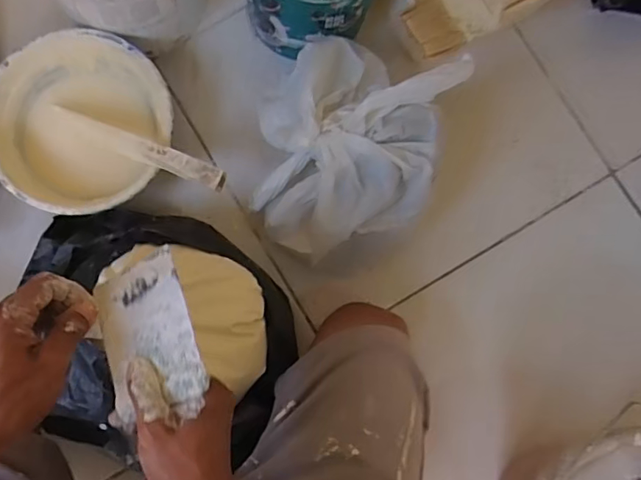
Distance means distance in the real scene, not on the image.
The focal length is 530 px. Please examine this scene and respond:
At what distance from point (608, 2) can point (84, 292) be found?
24.81 inches

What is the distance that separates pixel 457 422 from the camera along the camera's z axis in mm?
614

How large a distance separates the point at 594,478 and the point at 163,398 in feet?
1.274

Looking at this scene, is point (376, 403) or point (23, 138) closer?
point (376, 403)

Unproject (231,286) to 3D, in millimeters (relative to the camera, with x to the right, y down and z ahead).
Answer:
(-85, 44, 490)

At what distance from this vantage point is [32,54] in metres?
0.574

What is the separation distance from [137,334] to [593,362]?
574 millimetres

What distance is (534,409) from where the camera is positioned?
2.204 feet

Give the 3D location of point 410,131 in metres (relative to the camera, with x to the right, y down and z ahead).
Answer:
(0.082, -0.102, 0.523)

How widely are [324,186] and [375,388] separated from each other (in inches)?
7.69

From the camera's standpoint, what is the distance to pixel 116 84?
1.969 feet

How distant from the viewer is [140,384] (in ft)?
1.117

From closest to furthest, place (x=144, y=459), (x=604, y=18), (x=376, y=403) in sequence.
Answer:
1. (x=144, y=459)
2. (x=376, y=403)
3. (x=604, y=18)

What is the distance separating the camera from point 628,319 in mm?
686

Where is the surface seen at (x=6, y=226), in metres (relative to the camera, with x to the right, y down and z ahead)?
(-0.380, -0.017, 0.603)

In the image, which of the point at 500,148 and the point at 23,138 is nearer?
the point at 23,138

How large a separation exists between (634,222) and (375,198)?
349 millimetres

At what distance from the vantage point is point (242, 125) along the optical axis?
62.9cm

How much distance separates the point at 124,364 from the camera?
36.3 cm

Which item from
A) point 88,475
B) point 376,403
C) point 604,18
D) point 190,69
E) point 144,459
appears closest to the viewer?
point 144,459

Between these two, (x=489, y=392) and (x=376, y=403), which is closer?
(x=376, y=403)

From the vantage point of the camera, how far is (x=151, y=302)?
0.368m

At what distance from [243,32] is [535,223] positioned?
422mm
